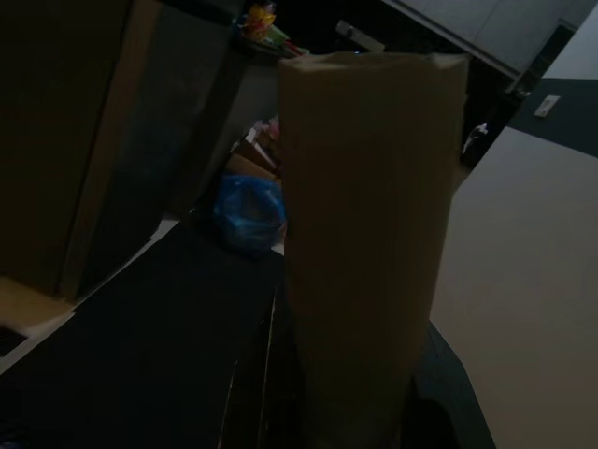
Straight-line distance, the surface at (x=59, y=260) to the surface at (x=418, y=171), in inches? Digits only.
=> 45.2
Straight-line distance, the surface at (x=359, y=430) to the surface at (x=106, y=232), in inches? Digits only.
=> 42.7
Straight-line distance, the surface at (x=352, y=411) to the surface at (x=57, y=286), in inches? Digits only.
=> 46.7
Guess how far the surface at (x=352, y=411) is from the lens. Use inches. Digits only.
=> 2.6
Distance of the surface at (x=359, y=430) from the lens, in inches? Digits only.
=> 2.7
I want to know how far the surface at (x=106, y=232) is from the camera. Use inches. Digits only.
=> 39.9
